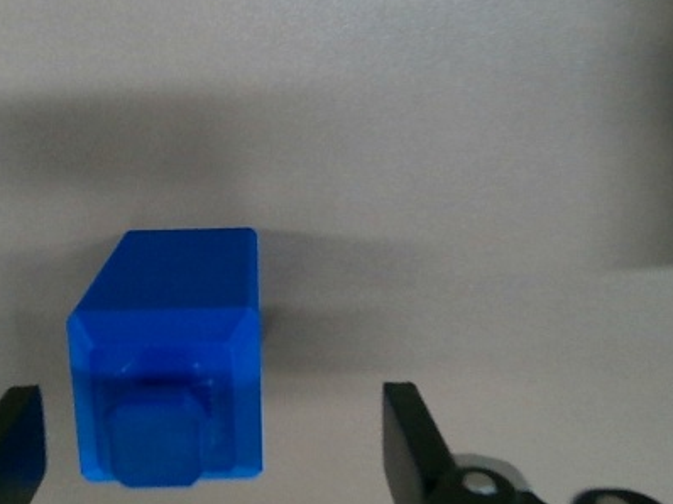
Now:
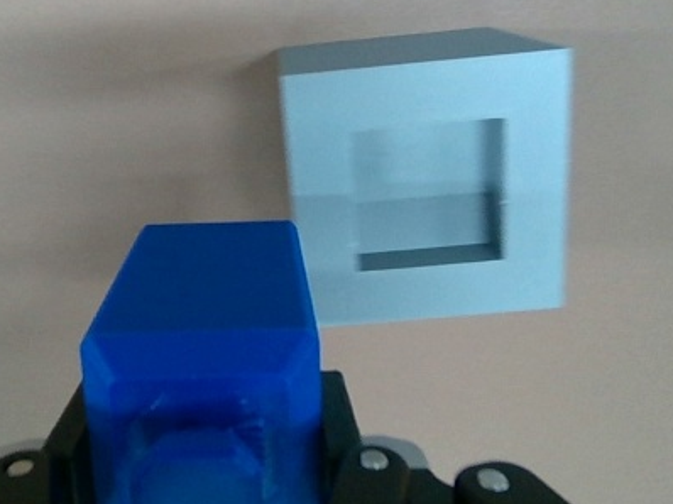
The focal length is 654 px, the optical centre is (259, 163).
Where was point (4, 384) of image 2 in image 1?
hidden
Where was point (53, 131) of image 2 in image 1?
[380, 73]
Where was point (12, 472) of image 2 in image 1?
on the gripper
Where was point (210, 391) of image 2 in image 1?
moved
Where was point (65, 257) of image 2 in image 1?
[371, 257]
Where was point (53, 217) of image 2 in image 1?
[363, 198]
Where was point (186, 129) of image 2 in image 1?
[564, 74]
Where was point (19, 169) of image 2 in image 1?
[324, 129]
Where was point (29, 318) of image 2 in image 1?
[308, 346]
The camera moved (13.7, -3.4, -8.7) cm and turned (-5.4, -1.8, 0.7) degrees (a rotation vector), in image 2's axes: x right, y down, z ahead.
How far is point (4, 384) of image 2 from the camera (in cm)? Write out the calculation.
Match in image 1: hidden, so can't triangulate
Estimated depth ~ 32.7 cm
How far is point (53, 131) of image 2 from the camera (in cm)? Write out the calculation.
Match in image 1: (380, 73)
Lens distortion: small
With the camera's turn undone = (380, 73) rotated by (5.4, 1.8, -0.7) degrees = (402, 7)
Disparity in x = 402 - 53 = 349 px
Pixels from centre = 402 - 259 = 143 px
Depth = (focal length * move right - pixels from centre * move ahead) / disparity = (654 * 13.7 - 143 * (-8.7)) / 349 = (8959.8 - (-1244.1)) / 349 = 10203.9 / 349 = 29.2 cm
